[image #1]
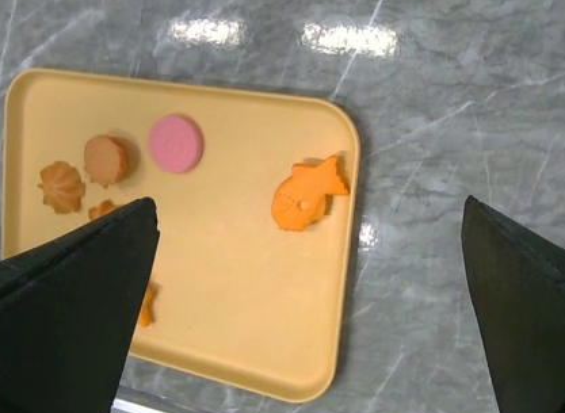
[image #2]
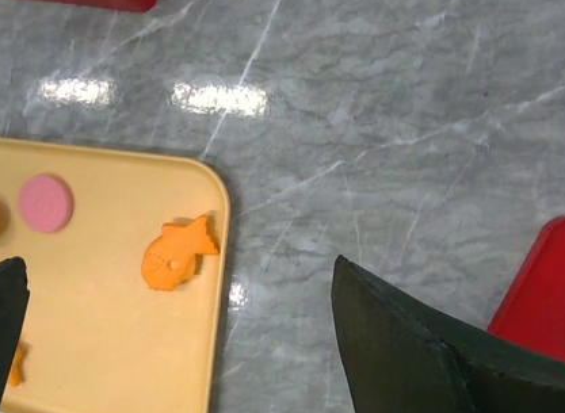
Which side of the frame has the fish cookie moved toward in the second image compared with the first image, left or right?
left
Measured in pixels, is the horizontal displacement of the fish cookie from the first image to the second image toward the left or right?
left
